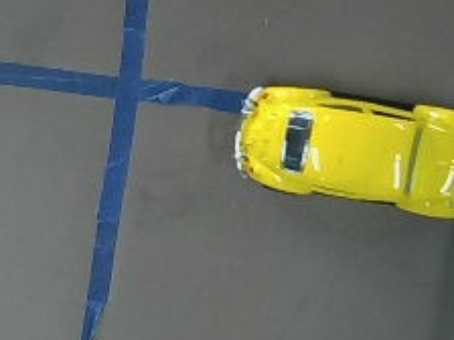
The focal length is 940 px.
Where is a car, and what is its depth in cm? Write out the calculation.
Pixel: (307, 138)
Opposite edges: (355, 198), (371, 102)
Apparent size = √((371 - 355)² + (198 - 102)²) = 97 px
Actual size ≈ 4.2 cm
Distance from the camera = focal length × actual size / apparent size = 940 × 4.2 / 97 = 40.7 cm
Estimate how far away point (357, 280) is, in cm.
44.5
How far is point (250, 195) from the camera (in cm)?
43.9
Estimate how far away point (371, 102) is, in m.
0.429
